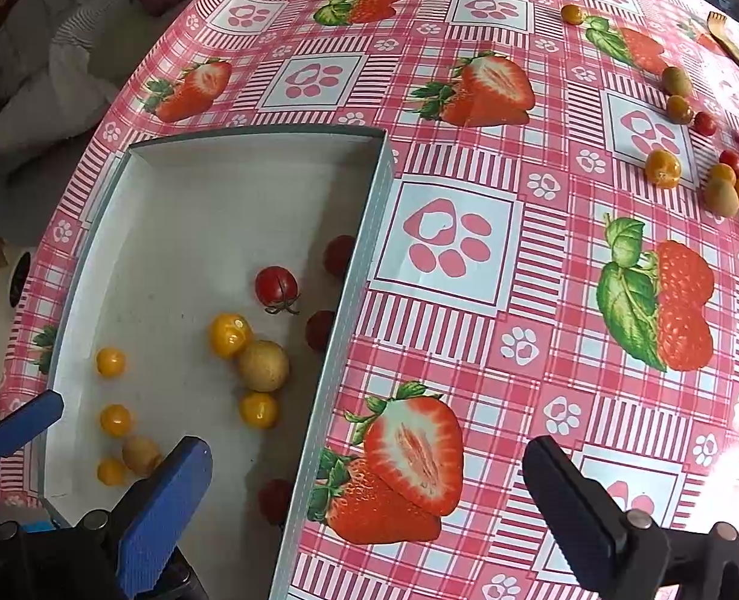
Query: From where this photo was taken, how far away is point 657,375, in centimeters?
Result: 14.6 centimeters.
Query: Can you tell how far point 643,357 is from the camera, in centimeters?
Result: 15.1 centimeters.
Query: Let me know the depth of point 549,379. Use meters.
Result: 0.161 meters.
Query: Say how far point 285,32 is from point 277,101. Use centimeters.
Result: 11.4 centimeters.
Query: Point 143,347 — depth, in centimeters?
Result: 21.2 centimeters.
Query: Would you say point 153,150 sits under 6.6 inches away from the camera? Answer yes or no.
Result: No.
